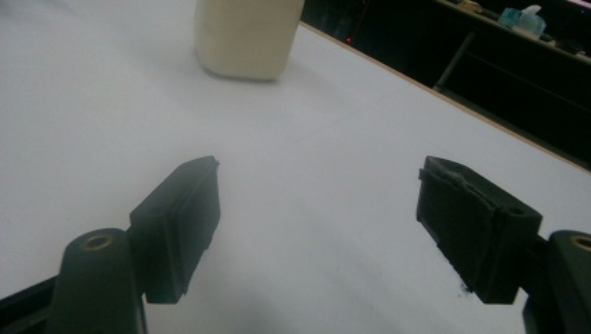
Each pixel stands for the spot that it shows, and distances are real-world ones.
The distance of the point at (87,150) from the point at (457,36) is about 1.65 m.
Along the optical axis, the point at (343,145) is offset behind the point at (236,258) by 0.11 m.
The distance between the lens and the point at (533,201) is 0.27 m.
Taking depth into account, the point at (385,309) and the point at (246,152) are 0.12 m apart.
The point at (236,258) lies at a distance from the point at (343,145) of about 0.14 m.
The z-distance from the camera to the point at (87,150) is 0.16 m.
Along the optical axis, the point at (457,36) is offset behind the point at (385,309) by 1.28 m.
The distance from the camera to the point at (246,152) comes out to 0.20 m.
